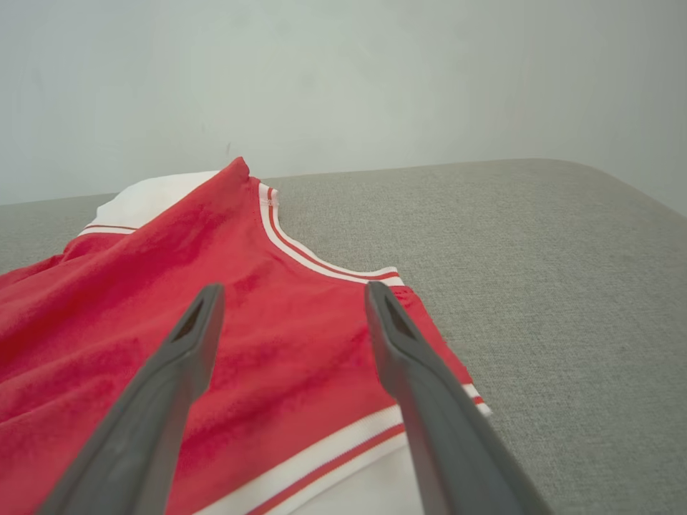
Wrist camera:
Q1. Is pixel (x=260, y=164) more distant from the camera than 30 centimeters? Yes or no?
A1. yes

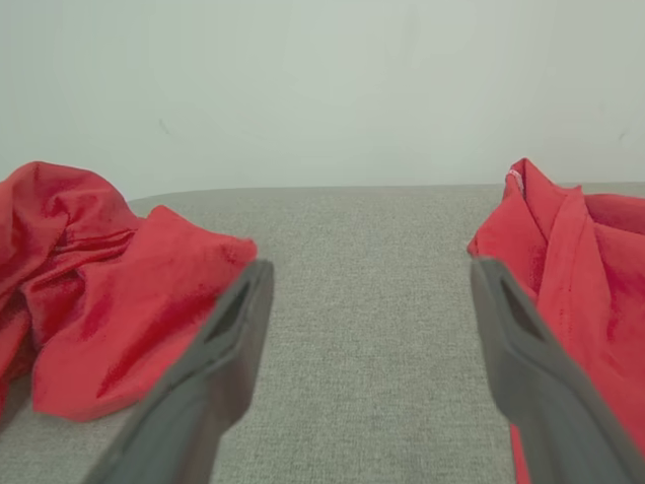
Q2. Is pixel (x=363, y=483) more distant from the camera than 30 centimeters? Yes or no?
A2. no

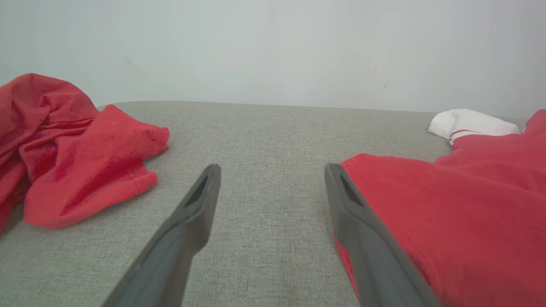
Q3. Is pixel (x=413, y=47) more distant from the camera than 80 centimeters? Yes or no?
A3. no

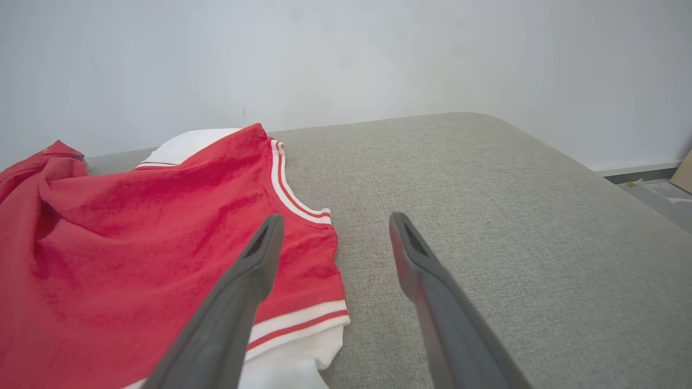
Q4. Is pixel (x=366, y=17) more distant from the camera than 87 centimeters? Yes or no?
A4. no

